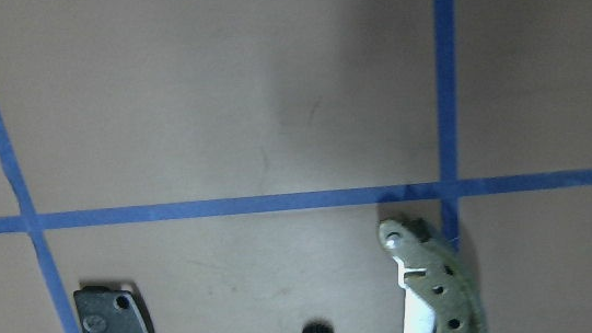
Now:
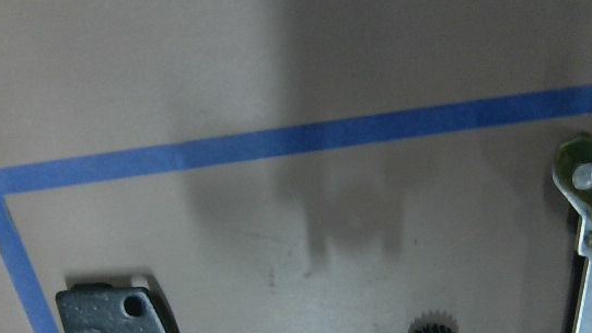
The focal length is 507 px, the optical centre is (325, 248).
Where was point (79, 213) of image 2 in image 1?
[89, 243]
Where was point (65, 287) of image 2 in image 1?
[79, 288]
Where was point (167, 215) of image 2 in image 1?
[145, 247]
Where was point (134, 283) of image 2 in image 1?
[122, 287]
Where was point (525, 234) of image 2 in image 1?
[373, 271]
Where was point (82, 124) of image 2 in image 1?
[93, 192]
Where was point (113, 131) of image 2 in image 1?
[112, 197]
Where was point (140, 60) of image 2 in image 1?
[129, 158]
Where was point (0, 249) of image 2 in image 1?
[39, 262]
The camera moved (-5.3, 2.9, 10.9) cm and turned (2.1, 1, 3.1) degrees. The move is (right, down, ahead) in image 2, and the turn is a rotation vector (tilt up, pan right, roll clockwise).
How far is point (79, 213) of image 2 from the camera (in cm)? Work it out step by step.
In image 1: (89, 243)
Lens distortion: small
Corrected for the turn = (89, 243) rotated by (-2.1, -1, -3.1) degrees = (79, 275)
Parallax in y = 275 - 213 = 62 px
Pixels from centre = 275 - 248 = 27 px
Depth = (focal length · move down - pixels from centre · move ahead) / parallax = (507 · 2.9 - 27 · 10.9) / 62 = (1470.3 - 294.3) / 62 = 1176 / 62 = 19.0 cm
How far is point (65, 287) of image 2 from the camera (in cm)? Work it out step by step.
In image 1: (79, 288)
Lens distortion: small
Corrected for the turn = (79, 288) rotated by (-2.1, -1, -3.1) degrees = (70, 321)
Parallax in y = 321 - 287 = 34 px
Pixels from centre = 321 - 248 = 73 px
Depth = (focal length · move down - pixels from centre · move ahead) / parallax = (507 · 2.9 - 73 · 10.9) / 34 = (1470.3 - 795.7) / 34 = 674.6 / 34 = 19.8 cm
